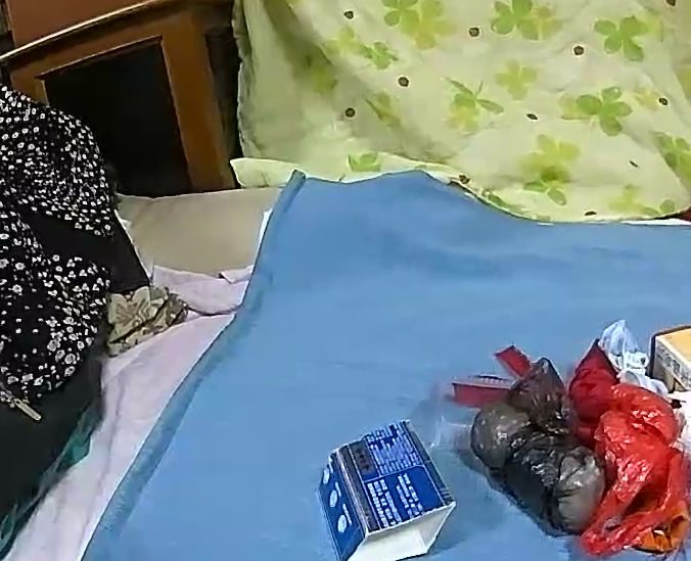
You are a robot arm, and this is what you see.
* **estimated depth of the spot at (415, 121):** 107 centimeters
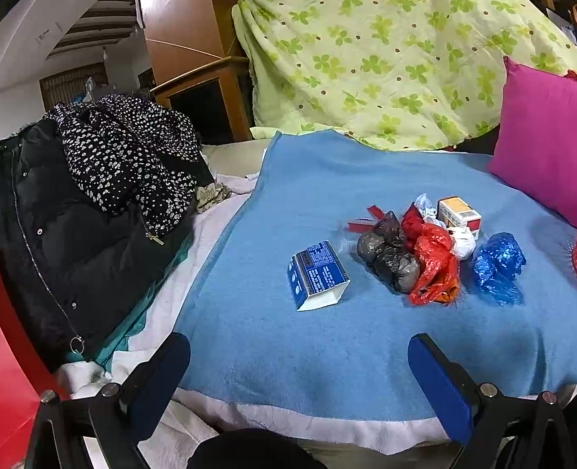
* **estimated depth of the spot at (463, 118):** 80 centimeters
